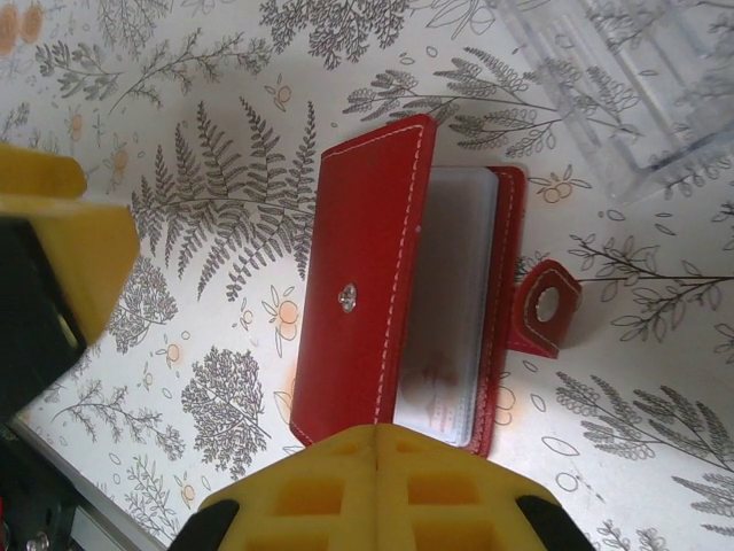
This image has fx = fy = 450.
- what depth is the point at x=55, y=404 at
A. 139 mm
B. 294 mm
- B
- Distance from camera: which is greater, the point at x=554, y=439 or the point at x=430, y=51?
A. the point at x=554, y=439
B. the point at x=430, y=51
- B
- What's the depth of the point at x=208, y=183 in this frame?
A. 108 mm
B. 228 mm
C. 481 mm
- B
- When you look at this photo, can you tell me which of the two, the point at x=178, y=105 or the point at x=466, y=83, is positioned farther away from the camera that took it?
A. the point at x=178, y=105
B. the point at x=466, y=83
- A
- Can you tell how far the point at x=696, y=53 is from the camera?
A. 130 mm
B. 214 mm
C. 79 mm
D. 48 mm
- A
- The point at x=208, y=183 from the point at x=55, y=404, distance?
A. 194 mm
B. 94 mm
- A
